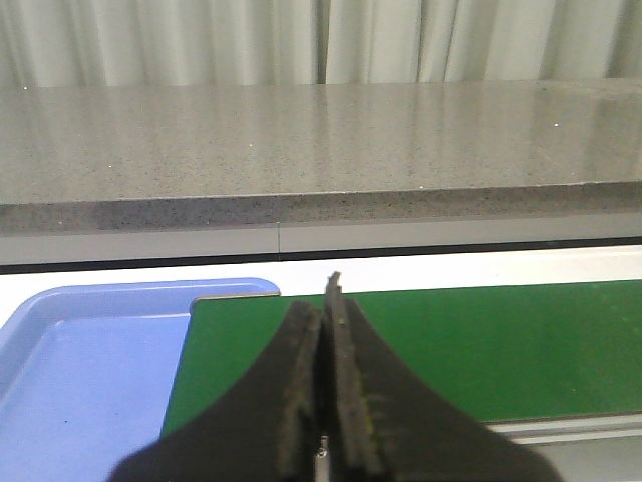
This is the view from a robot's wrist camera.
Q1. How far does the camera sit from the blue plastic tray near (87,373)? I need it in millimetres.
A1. 450

